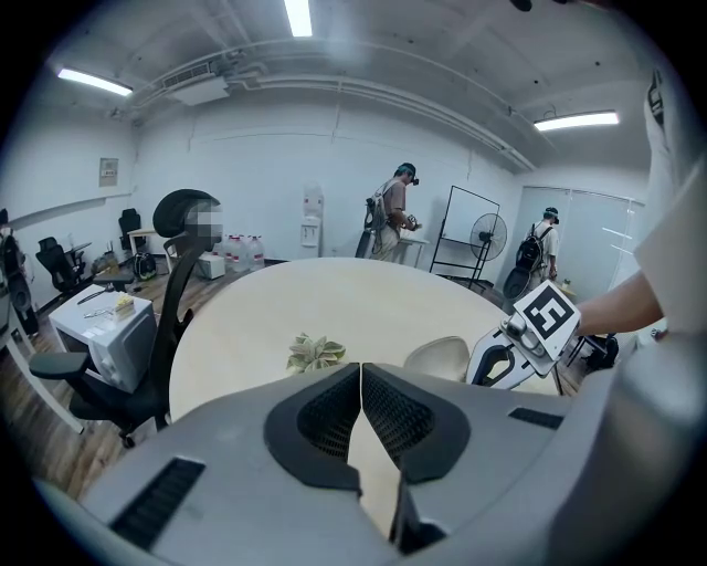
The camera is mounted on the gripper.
<question>The spot at pixel <450, 147> or the spot at pixel <510, 249>: which one is nearer the camera? Use a full sentence.</question>
<answer>Of the spot at pixel <510, 249> and the spot at pixel <450, 147>, the one nearer the lens is the spot at pixel <450, 147>.</answer>
<question>checking depth order, the spot at pixel <336, 217> or the spot at pixel <422, 305> nearer the camera? Use a full sentence.</question>
<answer>Of the spot at pixel <336, 217> and the spot at pixel <422, 305>, the lower depth value goes to the spot at pixel <422, 305>.</answer>
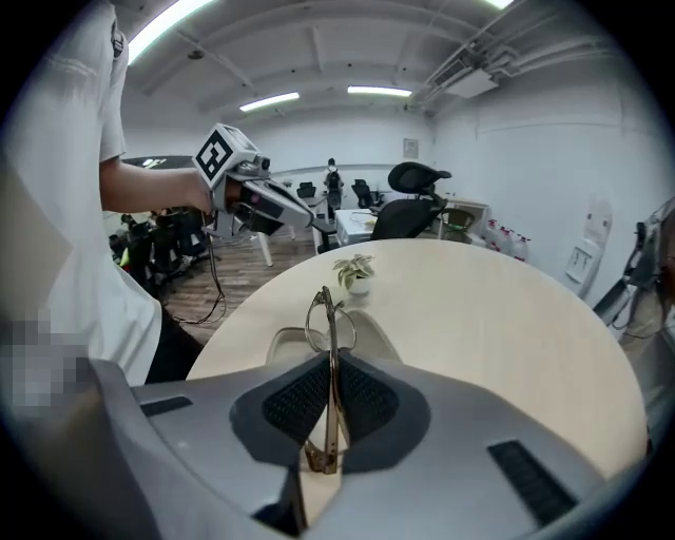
<question>The spot at pixel <460, 176> or the spot at pixel <384, 265>: which one is nearer the camera? Use a full sentence.</question>
<answer>Of the spot at pixel <384, 265> and the spot at pixel <460, 176>, the one nearer the lens is the spot at pixel <384, 265>.</answer>
<question>checking depth order, the spot at pixel <323, 270> or the spot at pixel <379, 134> nearer the camera? Use a full sentence.</question>
<answer>Of the spot at pixel <323, 270> and the spot at pixel <379, 134>, the lower depth value goes to the spot at pixel <323, 270>.</answer>
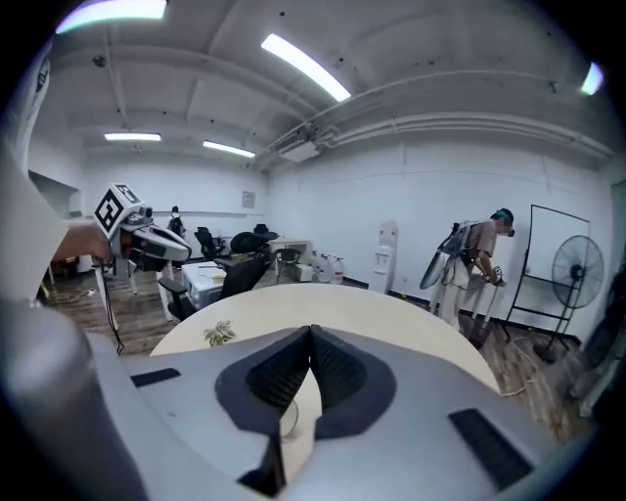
<question>The spot at pixel <360, 268> or the spot at pixel <414, 189>: which one is nearer the camera? Use a full sentence.</question>
<answer>Of the spot at pixel <414, 189> and the spot at pixel <360, 268>, the one nearer the lens is the spot at pixel <414, 189>.</answer>
<question>checking depth order, the spot at pixel <340, 204> or the spot at pixel <383, 247> nearer the camera? Use a full sentence.</question>
<answer>Of the spot at pixel <340, 204> and the spot at pixel <383, 247>, the lower depth value goes to the spot at pixel <383, 247>.</answer>
